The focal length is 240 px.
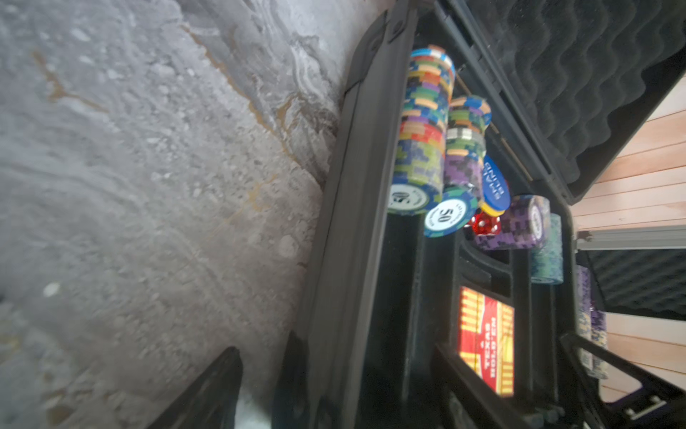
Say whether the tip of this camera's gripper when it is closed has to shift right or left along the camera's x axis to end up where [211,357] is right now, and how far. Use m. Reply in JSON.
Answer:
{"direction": "left", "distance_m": 0.048}

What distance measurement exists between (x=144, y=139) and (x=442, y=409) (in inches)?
5.52

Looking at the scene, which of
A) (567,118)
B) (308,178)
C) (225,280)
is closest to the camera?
(225,280)

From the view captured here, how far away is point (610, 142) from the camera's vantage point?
261 millimetres

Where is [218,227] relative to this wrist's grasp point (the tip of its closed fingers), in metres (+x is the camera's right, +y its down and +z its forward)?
(-0.048, -0.048, 0.003)

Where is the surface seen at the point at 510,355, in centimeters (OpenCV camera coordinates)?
(13.4, 9.8, 18.5)

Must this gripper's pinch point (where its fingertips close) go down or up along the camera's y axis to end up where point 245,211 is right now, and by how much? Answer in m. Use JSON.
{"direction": "up", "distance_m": 0.054}

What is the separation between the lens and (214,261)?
96 millimetres

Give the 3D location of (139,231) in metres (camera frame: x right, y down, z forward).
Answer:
(-0.068, 0.004, 0.083)

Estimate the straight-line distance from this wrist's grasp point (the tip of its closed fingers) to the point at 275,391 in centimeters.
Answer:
3.5

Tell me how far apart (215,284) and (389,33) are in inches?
5.48

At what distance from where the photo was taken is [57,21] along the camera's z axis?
0.248ft

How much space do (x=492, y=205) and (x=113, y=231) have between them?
0.201m

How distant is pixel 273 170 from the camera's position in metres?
0.115

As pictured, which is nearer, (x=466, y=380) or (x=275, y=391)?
(x=466, y=380)

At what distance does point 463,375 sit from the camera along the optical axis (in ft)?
0.243

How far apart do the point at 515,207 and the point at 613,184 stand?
0.545 metres

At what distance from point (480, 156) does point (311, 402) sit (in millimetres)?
134

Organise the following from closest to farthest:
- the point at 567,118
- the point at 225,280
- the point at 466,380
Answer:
the point at 466,380 < the point at 225,280 < the point at 567,118

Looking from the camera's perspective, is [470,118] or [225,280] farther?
[470,118]

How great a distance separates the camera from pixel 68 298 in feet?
0.234

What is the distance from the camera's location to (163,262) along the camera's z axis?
3.38 inches

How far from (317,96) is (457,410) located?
146mm

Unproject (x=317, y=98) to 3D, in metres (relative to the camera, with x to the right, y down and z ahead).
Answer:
(-0.011, -0.064, 0.135)

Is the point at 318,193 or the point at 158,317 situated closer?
the point at 158,317

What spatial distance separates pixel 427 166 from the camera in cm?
10.6

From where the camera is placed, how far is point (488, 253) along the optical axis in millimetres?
201
